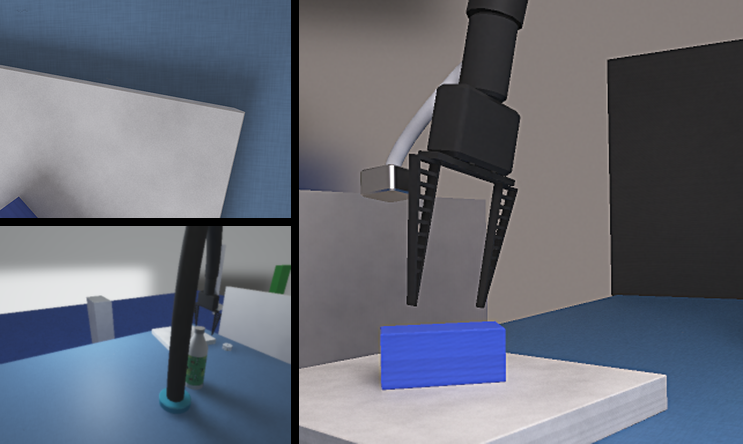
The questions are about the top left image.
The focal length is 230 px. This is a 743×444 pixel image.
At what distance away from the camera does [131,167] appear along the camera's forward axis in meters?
0.138

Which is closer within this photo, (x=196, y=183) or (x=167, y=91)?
(x=196, y=183)

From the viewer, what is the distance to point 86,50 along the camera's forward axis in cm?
15.8

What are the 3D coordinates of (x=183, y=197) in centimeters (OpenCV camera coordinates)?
(2.2, 5.3, 13.6)

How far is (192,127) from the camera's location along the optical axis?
131mm

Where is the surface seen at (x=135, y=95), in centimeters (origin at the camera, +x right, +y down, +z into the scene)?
(-0.6, -0.8, 13.3)

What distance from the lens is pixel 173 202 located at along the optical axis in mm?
137

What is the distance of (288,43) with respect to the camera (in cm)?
14.3

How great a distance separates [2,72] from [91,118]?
0.204 ft

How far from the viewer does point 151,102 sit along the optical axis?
0.132m

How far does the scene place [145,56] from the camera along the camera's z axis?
0.506 ft

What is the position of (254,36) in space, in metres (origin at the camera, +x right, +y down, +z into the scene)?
(0.069, -0.045, 0.145)

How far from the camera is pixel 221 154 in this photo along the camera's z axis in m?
0.130

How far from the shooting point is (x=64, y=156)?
0.466 feet

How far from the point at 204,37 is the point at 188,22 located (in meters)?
0.014

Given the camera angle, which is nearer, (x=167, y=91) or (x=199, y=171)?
(x=199, y=171)

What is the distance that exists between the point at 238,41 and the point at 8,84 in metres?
0.147

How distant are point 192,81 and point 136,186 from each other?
0.076 meters

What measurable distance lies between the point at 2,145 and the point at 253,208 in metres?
0.170

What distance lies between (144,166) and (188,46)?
8.2cm
